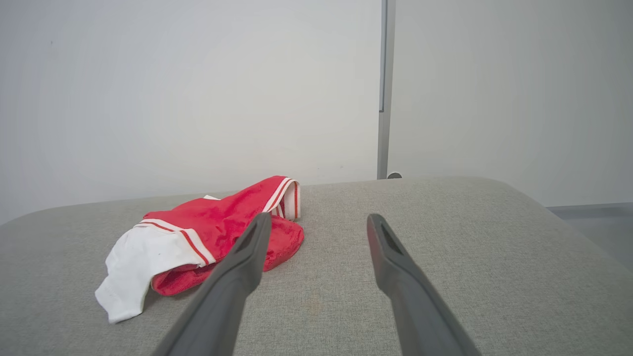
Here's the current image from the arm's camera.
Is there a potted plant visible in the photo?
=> No, there is not.
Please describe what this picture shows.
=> A red and white garment lies crumpled on a grey, fabric-like surface in front of a pale wall, with the two fingers of a gripper visible in the foreground.
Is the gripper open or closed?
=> The gripper is open.
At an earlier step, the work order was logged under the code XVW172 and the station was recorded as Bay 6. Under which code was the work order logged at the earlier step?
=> The work order was logged under the code XVW172.
Tell me which of the garment located at (208, 232) and the spot at pixel (467, 216) is more distant from the lens. Return JSON.
=> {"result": "spot at pixel (467, 216)"}
